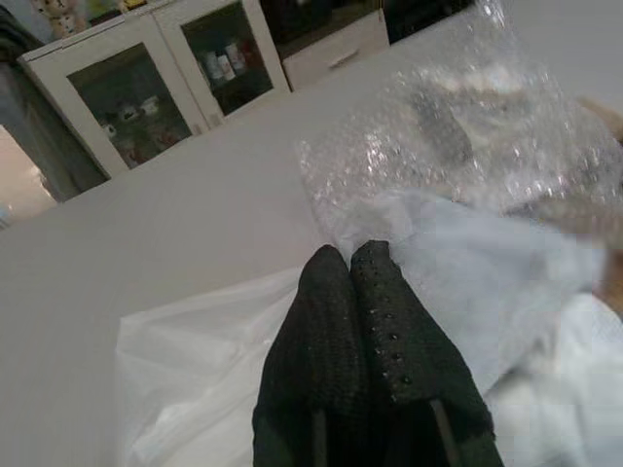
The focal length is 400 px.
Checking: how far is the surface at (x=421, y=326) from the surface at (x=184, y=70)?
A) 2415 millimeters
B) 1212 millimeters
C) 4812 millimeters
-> B) 1212 millimeters
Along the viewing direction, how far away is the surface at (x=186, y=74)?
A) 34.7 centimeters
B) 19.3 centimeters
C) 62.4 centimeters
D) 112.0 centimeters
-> D) 112.0 centimeters
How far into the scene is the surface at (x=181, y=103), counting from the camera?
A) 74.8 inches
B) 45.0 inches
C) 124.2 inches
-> B) 45.0 inches
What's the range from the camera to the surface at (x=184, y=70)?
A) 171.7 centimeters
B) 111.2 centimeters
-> B) 111.2 centimeters
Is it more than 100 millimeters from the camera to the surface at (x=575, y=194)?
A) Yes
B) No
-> A) Yes
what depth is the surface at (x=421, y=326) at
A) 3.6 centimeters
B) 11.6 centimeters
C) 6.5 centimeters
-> C) 6.5 centimeters
